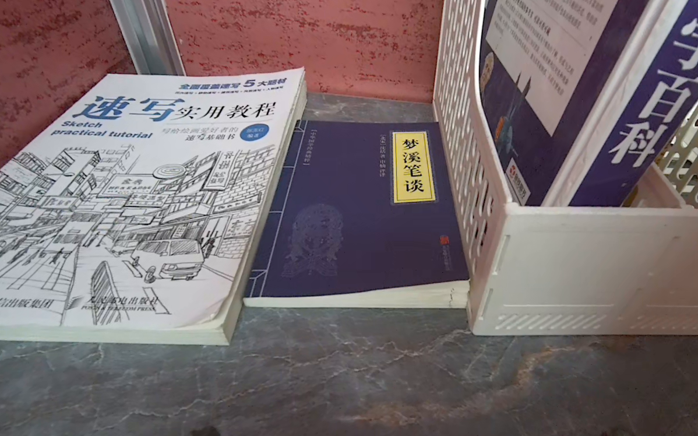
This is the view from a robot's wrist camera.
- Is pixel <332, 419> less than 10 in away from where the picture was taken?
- Yes
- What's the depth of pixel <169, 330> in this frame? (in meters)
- The camera is 0.214 m from pixel <169, 330>.
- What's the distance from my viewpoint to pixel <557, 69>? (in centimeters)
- I'd say 18.0 cm.
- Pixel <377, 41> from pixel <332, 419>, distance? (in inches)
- Roughly 13.6 in in a straight line.
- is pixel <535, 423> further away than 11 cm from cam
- Yes
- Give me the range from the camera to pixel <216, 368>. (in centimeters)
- It's 21.2 cm away.
